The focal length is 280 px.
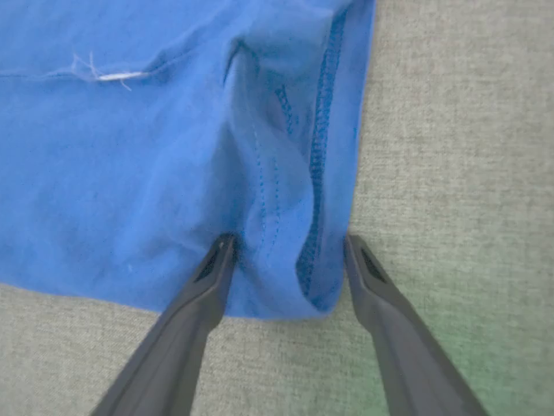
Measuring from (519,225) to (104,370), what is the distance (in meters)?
0.17

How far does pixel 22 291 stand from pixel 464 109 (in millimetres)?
204

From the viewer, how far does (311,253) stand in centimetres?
10.0

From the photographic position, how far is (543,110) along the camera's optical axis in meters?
0.09

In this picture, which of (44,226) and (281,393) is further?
(44,226)

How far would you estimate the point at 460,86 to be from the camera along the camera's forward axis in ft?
0.32

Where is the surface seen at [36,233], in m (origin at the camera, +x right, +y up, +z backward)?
(-0.111, -0.012, -0.134)

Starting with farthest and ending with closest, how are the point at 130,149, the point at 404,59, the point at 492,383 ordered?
the point at 130,149 → the point at 404,59 → the point at 492,383

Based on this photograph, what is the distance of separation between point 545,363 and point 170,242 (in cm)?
13.2

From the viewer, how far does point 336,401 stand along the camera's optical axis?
9.0 cm

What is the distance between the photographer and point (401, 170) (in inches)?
3.82

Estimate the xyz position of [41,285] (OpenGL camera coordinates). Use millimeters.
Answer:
(-107, -35, -130)

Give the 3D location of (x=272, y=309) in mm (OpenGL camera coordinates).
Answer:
(-1, -37, -100)

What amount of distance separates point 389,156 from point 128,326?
122mm

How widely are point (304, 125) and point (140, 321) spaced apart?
102 mm

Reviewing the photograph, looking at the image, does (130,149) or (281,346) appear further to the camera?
(130,149)

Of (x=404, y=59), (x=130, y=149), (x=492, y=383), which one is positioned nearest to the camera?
(x=492, y=383)

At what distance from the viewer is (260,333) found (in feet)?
0.33

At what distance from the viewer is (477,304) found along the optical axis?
0.273 feet

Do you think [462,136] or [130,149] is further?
[130,149]

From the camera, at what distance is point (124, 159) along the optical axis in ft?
0.43

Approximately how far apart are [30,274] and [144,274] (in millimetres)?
61

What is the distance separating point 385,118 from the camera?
0.10 m
